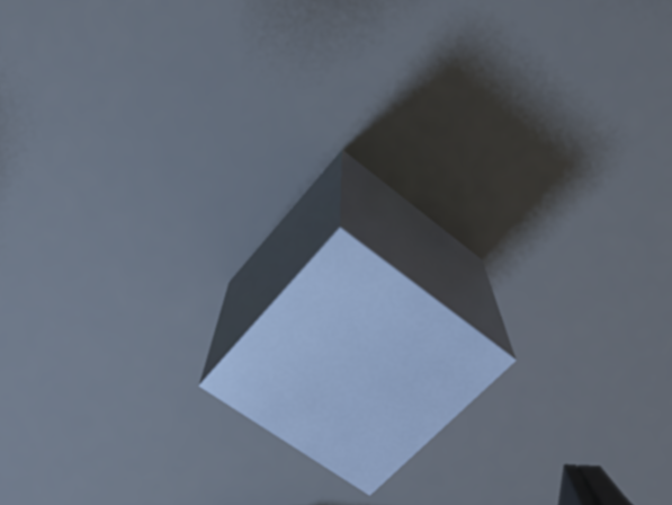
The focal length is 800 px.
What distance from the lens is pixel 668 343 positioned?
0.612ft

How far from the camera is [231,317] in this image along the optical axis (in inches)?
6.19

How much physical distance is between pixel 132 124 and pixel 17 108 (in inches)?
0.91

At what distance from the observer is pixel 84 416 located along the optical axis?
0.650 ft

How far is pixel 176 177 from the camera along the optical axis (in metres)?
0.17

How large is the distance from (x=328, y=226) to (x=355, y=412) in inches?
1.39

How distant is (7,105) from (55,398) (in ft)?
0.24

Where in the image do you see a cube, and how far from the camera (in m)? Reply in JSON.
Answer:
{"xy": [357, 328], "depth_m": 0.139}

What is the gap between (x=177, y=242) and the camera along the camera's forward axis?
17.7cm

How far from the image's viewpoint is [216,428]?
0.20 m

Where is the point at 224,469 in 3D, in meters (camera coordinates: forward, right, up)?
(0.205, -0.028, -0.055)

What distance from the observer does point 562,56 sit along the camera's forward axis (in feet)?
0.52

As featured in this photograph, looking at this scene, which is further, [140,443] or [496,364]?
[140,443]

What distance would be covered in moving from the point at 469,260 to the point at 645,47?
0.179ft

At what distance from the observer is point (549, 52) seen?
0.519 feet

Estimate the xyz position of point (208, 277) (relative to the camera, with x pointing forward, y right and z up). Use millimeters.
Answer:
(181, -29, -6)

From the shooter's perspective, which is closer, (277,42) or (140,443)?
(277,42)
